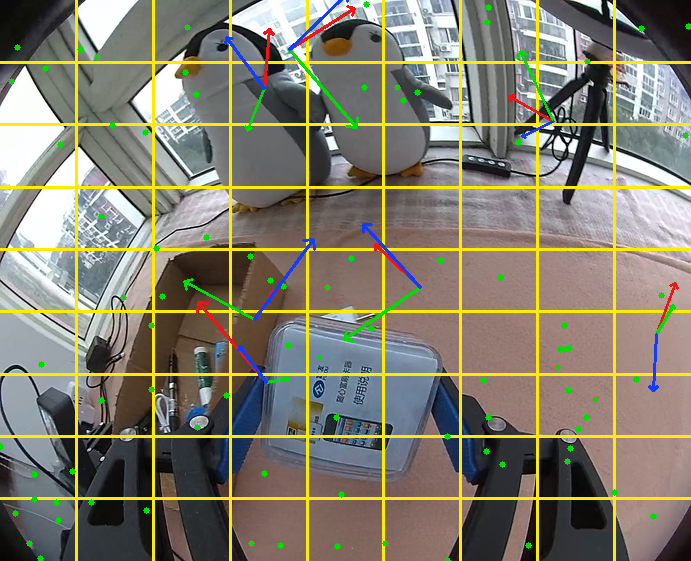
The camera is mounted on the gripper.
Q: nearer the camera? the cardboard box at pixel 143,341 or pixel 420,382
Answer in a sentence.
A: Pixel 420,382 is closer.
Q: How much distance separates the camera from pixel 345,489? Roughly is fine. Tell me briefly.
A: Estimated at 17 cm.
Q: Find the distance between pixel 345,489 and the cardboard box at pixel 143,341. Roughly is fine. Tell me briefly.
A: Somewhere around 29 cm.
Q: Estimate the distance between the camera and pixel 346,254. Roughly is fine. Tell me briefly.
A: 29 cm, roughly.
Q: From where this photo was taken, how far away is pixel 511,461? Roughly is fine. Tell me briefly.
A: Approximately 5 cm.
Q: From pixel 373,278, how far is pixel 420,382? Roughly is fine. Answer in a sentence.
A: They're about 18 cm apart.
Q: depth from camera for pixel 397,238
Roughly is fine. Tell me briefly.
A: Somewhere near 28 cm.
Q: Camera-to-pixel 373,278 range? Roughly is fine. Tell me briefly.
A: About 26 cm from the camera.
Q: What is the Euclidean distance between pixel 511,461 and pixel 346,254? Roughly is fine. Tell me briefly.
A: 26 cm or so.
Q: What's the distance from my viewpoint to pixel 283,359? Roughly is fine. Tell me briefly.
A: Around 10 cm.
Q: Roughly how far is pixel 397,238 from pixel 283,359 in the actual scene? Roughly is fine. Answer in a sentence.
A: That's roughly 21 cm.
